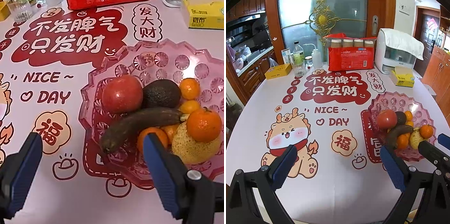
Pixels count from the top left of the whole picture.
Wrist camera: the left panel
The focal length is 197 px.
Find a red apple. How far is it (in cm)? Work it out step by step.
Location: (122, 93)
Endpoints: (101, 97), (143, 91)
Apparent span = √((143 − 101)² + (97 − 91)²) = 42 px
Real span ≈ 6.3 cm
Distance = focal length × real span ÷ apparent span = 197 × 6.3 ÷ 42 = 29.5 cm
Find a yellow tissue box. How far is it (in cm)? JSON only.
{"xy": [207, 13], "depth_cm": 43.9}
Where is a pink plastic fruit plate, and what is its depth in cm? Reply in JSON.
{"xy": [214, 62], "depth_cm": 31.1}
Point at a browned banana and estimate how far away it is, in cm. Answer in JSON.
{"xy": [140, 123], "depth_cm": 26.6}
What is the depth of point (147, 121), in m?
0.267
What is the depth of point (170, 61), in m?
0.360
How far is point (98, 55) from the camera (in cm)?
46.6
